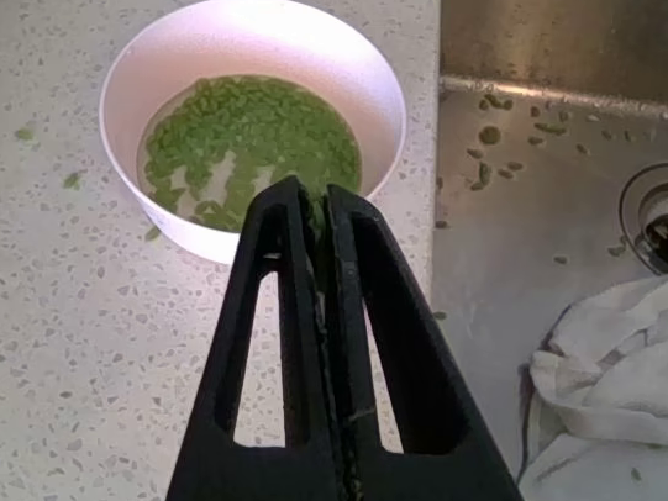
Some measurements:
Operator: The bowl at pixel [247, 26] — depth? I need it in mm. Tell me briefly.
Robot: From the lens, the bowl at pixel [247, 26] is about 331 mm away.
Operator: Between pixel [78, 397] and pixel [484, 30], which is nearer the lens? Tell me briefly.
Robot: Of pixel [484, 30] and pixel [78, 397], the one in front from the camera's view is pixel [78, 397].
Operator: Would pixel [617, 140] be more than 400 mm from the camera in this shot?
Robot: yep
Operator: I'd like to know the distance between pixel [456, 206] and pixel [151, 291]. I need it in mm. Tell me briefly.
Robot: The direct distance between pixel [456, 206] and pixel [151, 291] works out to 347 mm.
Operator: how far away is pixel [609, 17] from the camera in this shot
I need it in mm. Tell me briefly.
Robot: The camera sees pixel [609, 17] at a depth of 599 mm.
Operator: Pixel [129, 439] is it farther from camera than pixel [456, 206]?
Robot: nope
